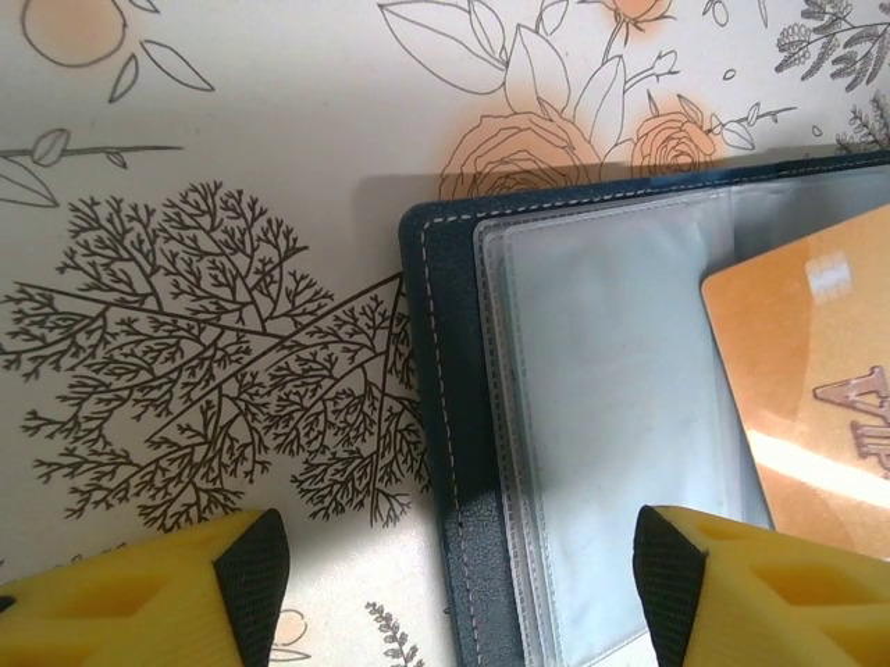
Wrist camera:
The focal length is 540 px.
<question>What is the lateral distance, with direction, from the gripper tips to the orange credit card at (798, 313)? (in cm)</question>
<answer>7.6 cm to the right</answer>
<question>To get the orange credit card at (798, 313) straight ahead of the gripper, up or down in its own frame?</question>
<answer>up</answer>
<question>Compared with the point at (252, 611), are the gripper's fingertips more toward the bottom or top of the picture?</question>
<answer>top</answer>
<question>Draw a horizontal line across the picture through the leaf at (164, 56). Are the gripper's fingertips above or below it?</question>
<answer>below</answer>
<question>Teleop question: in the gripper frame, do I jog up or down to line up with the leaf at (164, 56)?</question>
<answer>up</answer>
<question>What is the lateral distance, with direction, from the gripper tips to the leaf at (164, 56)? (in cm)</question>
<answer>4.4 cm to the left</answer>
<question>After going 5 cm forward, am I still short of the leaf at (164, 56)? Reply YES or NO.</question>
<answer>NO</answer>
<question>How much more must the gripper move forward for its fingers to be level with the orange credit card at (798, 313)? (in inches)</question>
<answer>1.6 in</answer>
